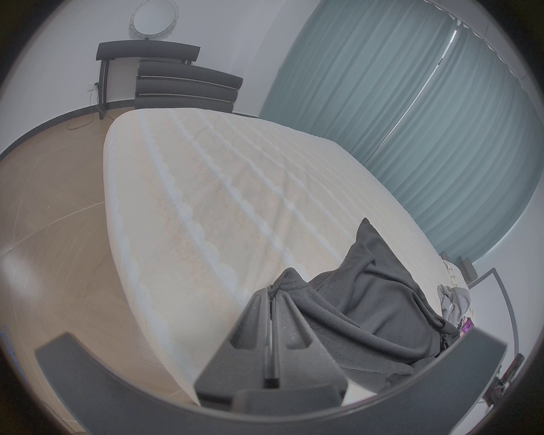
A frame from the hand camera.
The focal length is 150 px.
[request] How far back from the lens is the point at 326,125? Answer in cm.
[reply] The camera is 142.4 centimetres from the point at 326,125.
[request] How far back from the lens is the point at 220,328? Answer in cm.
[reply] The camera is 10.1 centimetres from the point at 220,328.
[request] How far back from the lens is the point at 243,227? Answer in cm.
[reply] The camera is 17.6 centimetres from the point at 243,227.
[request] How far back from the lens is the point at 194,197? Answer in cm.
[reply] The camera is 17.0 centimetres from the point at 194,197.
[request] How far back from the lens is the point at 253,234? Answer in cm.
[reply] The camera is 17.6 centimetres from the point at 253,234.
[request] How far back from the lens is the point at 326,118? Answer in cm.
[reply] The camera is 139.7 centimetres from the point at 326,118.
